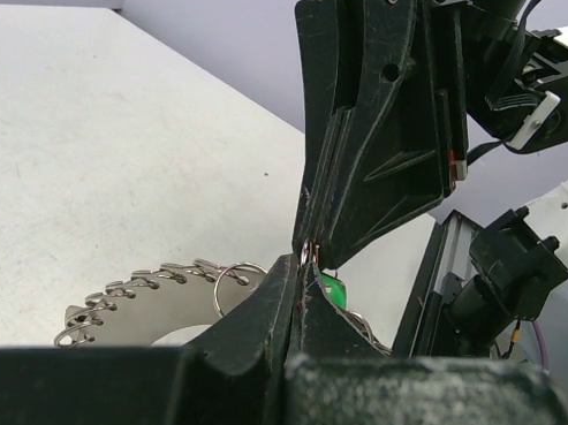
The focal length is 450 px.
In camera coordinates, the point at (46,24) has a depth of 68.4 centimeters.
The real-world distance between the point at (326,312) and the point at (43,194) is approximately 39.2 centimeters.
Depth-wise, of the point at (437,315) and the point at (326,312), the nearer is the point at (326,312).
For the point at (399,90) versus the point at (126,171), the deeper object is the point at (126,171).
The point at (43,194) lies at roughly 41.6 centimeters from the camera.
